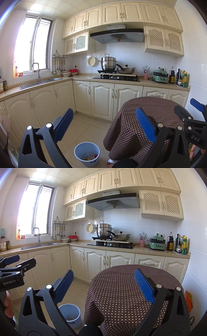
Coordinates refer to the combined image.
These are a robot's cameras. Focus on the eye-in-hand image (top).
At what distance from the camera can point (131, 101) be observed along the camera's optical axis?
0.626 metres

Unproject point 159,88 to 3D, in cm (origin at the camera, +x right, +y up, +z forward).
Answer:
(73.6, -3.1, 88.1)

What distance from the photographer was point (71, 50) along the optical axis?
64.18 inches

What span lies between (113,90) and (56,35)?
72.11 inches

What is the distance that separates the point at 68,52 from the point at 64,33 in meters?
0.548

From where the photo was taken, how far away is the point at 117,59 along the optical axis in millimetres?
1579

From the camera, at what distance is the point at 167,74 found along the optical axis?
89.1 centimetres

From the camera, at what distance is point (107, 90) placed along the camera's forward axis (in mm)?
1192

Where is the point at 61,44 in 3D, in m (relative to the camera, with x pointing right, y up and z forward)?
(-1.065, 1.050, 1.600)

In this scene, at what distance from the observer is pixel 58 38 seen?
145.8cm

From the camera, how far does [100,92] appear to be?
1.252 metres

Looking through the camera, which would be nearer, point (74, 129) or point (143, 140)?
point (143, 140)

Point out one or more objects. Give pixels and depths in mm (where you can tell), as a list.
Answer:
- sink [41,81]
- brown dotted cloth [152,103]: 558 mm
- light blue bin [77,155]

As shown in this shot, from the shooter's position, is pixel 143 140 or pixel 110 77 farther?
pixel 110 77

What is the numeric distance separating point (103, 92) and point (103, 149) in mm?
841

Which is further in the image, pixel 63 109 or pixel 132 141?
pixel 63 109

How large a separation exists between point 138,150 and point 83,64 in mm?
2009

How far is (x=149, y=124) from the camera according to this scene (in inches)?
3.14
